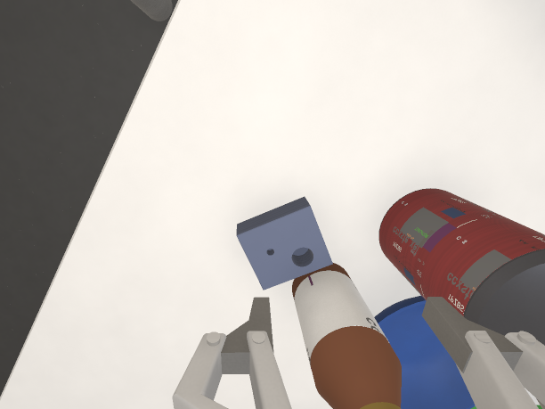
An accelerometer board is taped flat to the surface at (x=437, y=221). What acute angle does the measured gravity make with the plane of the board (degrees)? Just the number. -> 0
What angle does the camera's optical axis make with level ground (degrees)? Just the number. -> 70
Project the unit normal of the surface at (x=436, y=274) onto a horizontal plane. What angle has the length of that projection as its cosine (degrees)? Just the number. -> 0
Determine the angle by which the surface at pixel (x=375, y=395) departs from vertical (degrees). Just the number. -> 28
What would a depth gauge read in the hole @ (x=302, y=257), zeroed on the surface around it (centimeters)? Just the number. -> 2
